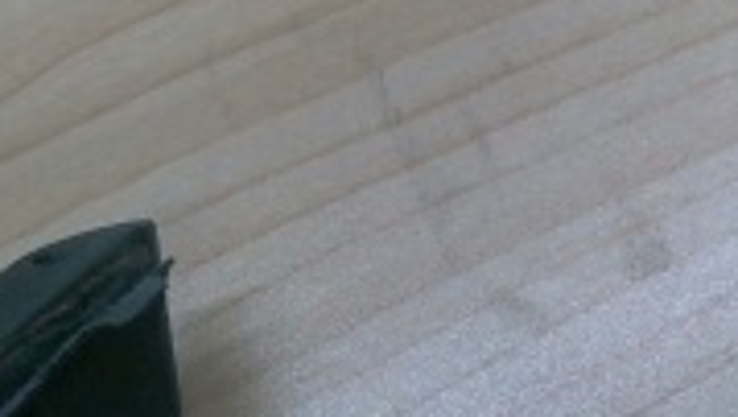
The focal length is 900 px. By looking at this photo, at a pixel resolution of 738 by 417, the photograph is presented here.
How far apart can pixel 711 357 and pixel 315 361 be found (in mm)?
45

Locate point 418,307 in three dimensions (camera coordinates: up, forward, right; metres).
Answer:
(-0.011, 0.104, 0.006)

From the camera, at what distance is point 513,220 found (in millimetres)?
107

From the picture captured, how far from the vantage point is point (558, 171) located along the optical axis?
0.109 m

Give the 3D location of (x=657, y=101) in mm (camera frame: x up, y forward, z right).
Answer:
(14, 111, 37)

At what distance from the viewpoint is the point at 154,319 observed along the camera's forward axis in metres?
0.083

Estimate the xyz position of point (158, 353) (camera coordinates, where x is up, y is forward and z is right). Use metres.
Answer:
(-0.013, 0.084, -0.018)

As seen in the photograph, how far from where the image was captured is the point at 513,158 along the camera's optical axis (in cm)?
11.0

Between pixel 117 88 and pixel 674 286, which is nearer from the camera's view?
pixel 674 286

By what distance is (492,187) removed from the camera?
109 millimetres

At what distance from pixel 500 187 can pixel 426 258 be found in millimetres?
13

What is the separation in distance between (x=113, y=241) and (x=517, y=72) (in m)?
0.057

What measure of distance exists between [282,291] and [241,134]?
0.022 metres

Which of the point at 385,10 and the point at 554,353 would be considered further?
the point at 385,10

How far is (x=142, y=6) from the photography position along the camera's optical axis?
129 mm

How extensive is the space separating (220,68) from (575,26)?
0.047 meters

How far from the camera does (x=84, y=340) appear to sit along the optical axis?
0.074 meters

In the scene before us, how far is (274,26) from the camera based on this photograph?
0.409ft

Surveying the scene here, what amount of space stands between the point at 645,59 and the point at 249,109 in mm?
52

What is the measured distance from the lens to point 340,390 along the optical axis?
0.334 ft

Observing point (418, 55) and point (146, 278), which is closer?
point (146, 278)
